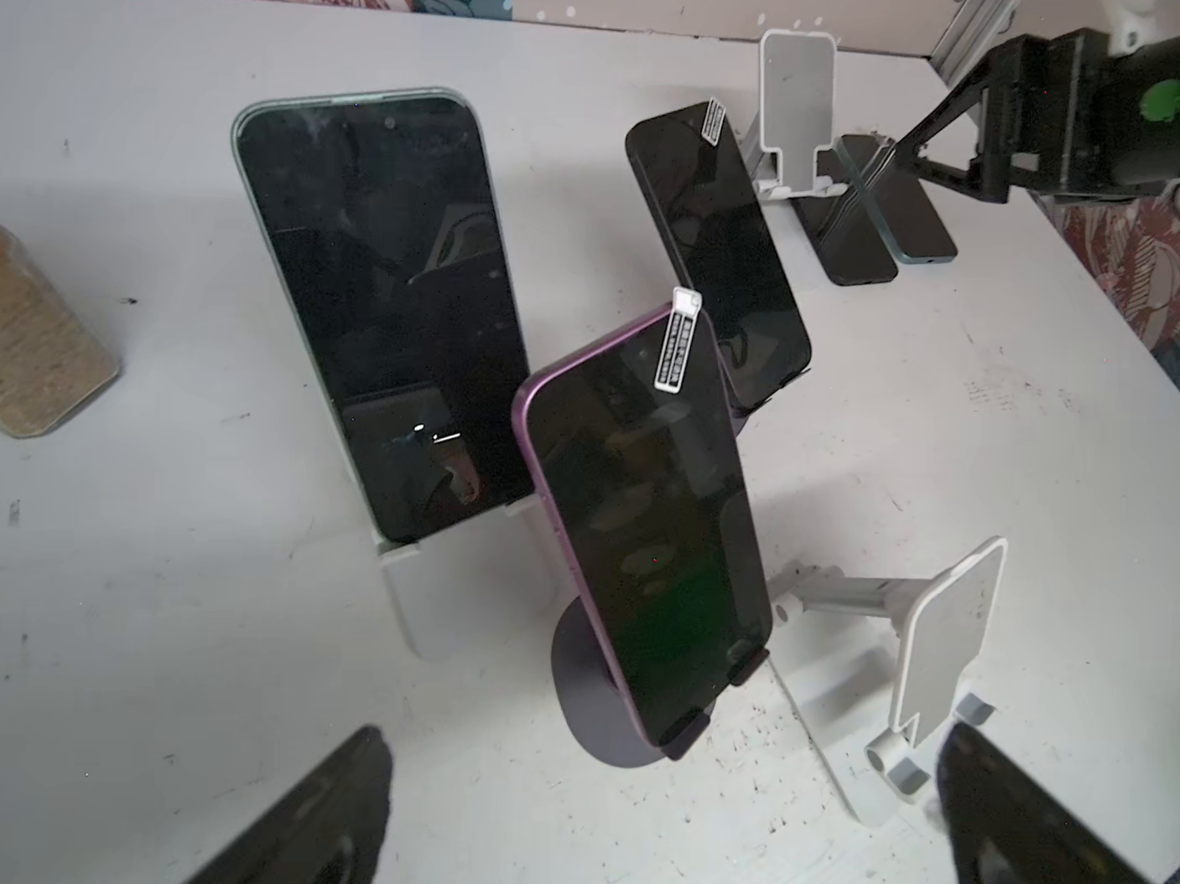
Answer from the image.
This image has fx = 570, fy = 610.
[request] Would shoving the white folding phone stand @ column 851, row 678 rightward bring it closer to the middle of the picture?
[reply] no
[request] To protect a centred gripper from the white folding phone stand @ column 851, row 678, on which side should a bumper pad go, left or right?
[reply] right
